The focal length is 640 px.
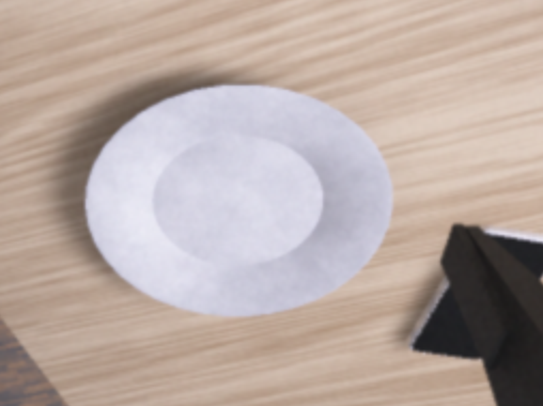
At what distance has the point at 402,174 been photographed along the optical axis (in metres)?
0.46

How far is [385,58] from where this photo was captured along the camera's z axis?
1.301ft

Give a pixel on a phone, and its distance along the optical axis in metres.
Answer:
[443, 313], 0.546 metres

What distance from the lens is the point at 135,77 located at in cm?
39.1

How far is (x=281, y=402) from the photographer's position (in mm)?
632

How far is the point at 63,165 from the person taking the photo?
43.2 cm

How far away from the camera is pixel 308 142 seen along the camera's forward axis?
0.42m

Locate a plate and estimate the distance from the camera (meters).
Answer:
[238, 199], 0.458 meters

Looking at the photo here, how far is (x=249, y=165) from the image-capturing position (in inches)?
17.27

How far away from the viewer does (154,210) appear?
45.9 centimetres
